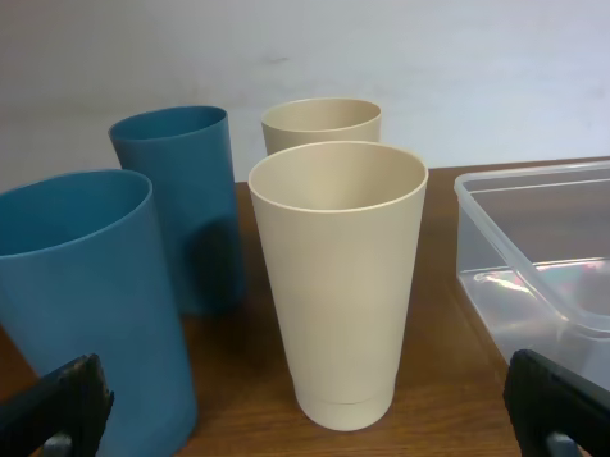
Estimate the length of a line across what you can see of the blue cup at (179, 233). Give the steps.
Actual size: about 17.8 cm
Edge pixels: (166, 109), (188, 313)
Size in pixels = sqrt((188 - 166)^2 + (313 - 109)^2) = 205 px
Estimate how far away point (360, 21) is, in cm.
52.7
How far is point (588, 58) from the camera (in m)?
0.557
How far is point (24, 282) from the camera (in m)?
0.167
